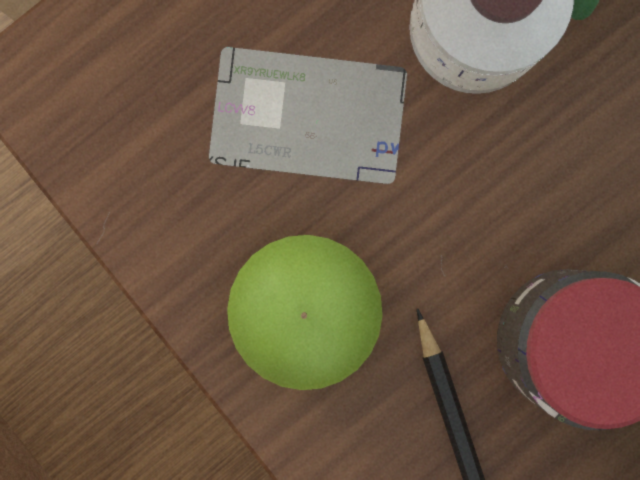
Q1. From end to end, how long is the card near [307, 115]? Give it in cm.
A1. 8.5 cm

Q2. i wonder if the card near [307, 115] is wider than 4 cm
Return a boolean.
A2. true

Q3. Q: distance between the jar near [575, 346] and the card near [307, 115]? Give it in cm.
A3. 17.8 cm

